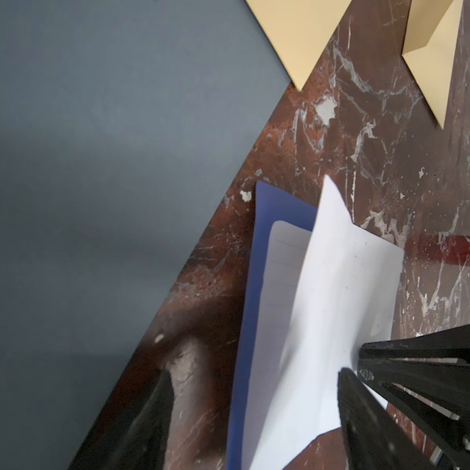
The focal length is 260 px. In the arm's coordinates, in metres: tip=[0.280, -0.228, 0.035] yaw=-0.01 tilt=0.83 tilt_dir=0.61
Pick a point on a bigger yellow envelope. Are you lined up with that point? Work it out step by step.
Bigger yellow envelope: at (433, 22)
Spot straight below the gripper: (218, 358)
Error right in the image ≈ 0.185 m
Error up in the image ≈ 0.204 m
Image right, in the arm's axes = (cos(yaw), sin(yaw)) = (cos(-0.01), sin(-0.01)) = (1.000, -0.010)
Image up, in the arm's axes = (-sin(yaw), cos(yaw)) = (0.010, 1.000)
Move = error right × image right + error up × image up = 0.185 × (1.000, -0.010) + 0.204 × (0.010, 1.000) = (0.187, 0.202) m
Goal = tip + move = (0.280, -0.228) + (0.187, 0.202) = (0.467, -0.026) m
Length of the move = √(0.187² + 0.202²) = 0.275 m
Lined up (within 0.02 m)? 0.275 ≥ 0.02, so no
